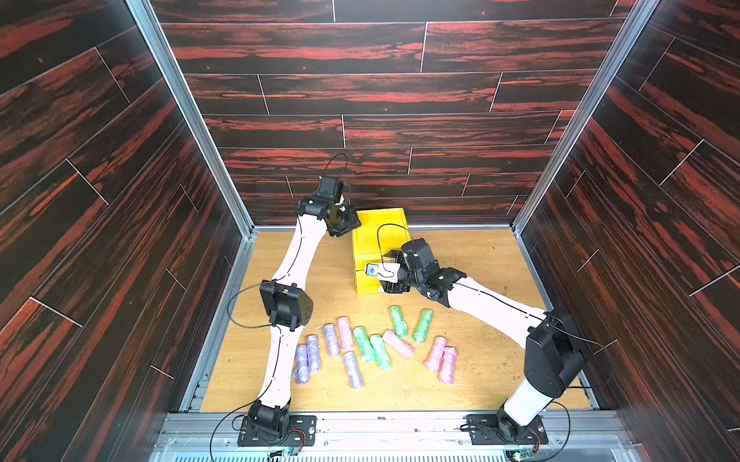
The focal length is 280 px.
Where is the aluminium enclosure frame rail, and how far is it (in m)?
(592, 434), 0.745 m
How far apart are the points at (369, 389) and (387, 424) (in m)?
0.103
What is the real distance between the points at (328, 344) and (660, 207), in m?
0.919
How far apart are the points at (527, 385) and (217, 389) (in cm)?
81.9
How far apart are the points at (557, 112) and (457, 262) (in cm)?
58.0
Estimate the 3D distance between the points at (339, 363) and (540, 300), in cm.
74.4
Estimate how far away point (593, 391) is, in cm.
86.1
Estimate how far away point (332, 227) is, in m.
0.805
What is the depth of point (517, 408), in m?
0.615
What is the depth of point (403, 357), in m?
0.869
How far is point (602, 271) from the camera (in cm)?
80.8
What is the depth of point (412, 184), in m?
1.062
